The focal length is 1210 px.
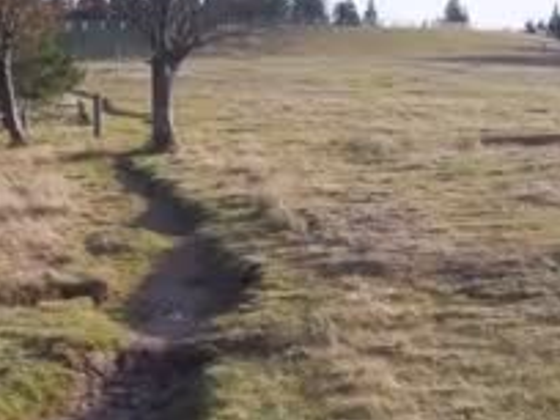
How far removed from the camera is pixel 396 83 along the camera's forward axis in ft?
240

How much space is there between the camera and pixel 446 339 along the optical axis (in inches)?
528

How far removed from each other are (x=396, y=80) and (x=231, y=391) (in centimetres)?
6593

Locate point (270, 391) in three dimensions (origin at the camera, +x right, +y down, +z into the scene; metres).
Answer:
(-0.09, 1.74, 11.58)

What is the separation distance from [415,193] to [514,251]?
6.93 metres

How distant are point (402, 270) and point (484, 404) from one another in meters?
6.09

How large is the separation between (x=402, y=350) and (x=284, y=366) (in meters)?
1.37

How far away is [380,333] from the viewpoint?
44.7 ft

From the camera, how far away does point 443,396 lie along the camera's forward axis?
1133 cm

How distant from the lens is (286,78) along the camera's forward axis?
79564mm

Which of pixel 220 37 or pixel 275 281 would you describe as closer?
pixel 275 281

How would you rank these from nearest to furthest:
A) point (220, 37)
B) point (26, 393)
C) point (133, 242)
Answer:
point (26, 393) < point (133, 242) < point (220, 37)

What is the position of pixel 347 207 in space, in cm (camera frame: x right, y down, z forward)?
(126, -4, 2325)

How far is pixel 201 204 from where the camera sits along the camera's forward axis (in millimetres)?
24210

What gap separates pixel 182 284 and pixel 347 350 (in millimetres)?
5172

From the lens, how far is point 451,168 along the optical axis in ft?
95.3

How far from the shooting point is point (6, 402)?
11314mm

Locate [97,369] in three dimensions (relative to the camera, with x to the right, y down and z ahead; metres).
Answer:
(-1.97, 1.71, 12.84)

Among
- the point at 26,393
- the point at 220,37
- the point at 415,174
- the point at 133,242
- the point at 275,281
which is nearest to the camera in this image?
the point at 26,393

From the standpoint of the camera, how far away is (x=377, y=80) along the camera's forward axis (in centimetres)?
7592

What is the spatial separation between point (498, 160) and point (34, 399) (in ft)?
67.1

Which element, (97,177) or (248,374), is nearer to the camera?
(248,374)

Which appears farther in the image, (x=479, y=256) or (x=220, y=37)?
(x=220, y=37)
